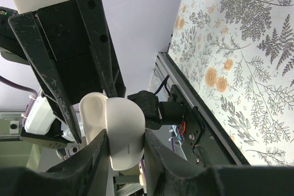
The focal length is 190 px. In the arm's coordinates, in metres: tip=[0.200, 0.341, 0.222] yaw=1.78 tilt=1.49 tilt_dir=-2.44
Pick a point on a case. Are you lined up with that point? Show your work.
Case: at (126, 152)
Going straight down, the gripper lands at: (126, 131)
Gap right in the image ≈ 0.015 m
Gap up in the image ≈ -0.015 m
Image right, in the arm's axes = (cos(yaw), sin(yaw)) = (cos(1.78), sin(1.78)) = (-0.208, 0.978)
Image up, in the arm's axes = (-sin(yaw), cos(yaw)) = (-0.978, -0.208)
Move = gap right × image right + gap up × image up = 0.015 × (-0.208, 0.978) + (-0.015) × (-0.978, -0.208) = (0.012, 0.018) m
Target = tip + move = (0.200, 0.341) + (0.012, 0.018) = (0.212, 0.359) m
Length of the move = √(0.012² + 0.018²) = 0.022 m
Lined up (within 0.02 m)? 0.022 ≥ 0.02, so no
